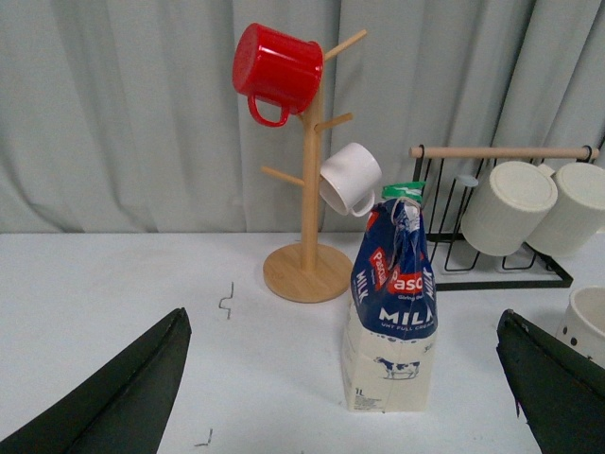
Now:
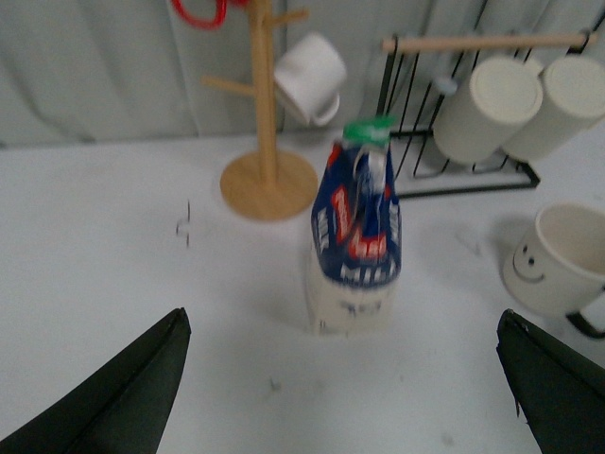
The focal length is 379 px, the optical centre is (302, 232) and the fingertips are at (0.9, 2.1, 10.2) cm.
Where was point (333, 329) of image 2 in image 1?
[369, 402]
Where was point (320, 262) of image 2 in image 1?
[359, 313]
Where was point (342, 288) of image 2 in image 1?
[380, 337]
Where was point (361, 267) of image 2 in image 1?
[399, 309]
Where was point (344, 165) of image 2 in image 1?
[382, 224]
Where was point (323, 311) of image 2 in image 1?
[361, 374]
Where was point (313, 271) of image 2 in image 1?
[351, 328]
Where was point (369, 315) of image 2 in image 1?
[407, 379]
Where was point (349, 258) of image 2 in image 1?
[388, 297]
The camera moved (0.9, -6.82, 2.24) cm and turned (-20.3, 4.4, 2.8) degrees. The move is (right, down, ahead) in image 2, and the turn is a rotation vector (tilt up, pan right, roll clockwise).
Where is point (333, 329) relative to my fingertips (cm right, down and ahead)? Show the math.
Match in image 1: (369, 402)
Lens distortion: small
With the camera's turn undone = (369, 402) rotated by (20.3, -4.4, -2.8) degrees = (339, 254)
Disparity in y = 254 − 329 = -75 px
Pixels from centre = 254 − 232 = 22 px
Depth = (focal length × move down − pixels from centre × move ahead) ÷ disparity = (379 × (-6.82) − 22 × 2.24) ÷ (-75) = (-2584.78 − 49.28) ÷ (-75) = -2634.06 ÷ (-75) = 35.1 cm
Right of the camera = (x − centre x) × depth ÷ focal length = (333 − 302) × 35.1 ÷ 379 = 2.9 cm
Down from the camera = (y − centre y) × depth ÷ focal length = (329 − 232) × 35.1 ÷ 379 = 9.0 cm
From the fingertips = (right, down, depth) − fingertips = (2.9, 9.0, 35.1) − (0.9, 2.1, 10.2) = (2.0, 6.9, 24.9) cm
Is that point where the fingertips would close? no
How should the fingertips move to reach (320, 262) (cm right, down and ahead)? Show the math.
Match in image 1: (359, 313)
Lens distortion: small
With the camera's turn undone = (359, 313) rotated by (20.3, -4.4, -2.8) degrees = (329, 175)
Disparity in y = 175 − 262 = -87 px
Pixels from centre = 175 − 232 = -57 px
Depth = (focal length × move down − pixels from centre × move ahead) ÷ disparity = (379 × (-6.82) − (-57) × 2.24) ÷ (-87) = (-2584.78 − (-127.68)) ÷ (-87) = -2457.1 ÷ (-87) = 28.2 cm
Right of the camera = (x − centre x) × depth ÷ focal length = (320 − 302) × 28.2 ÷ 379 = 1.3 cm
Down from the camera = (y − centre y) × depth ÷ focal length = (262 − 232) × 28.2 ÷ 379 = 2.2 cm
From the fingertips = (right, down, depth) − fingertips = (1.3, 2.2, 28.2) − (0.9, 2.1, 10.2) = (0.4, 0.1, 18.0) cm
Is that point where the fingertips would close? no
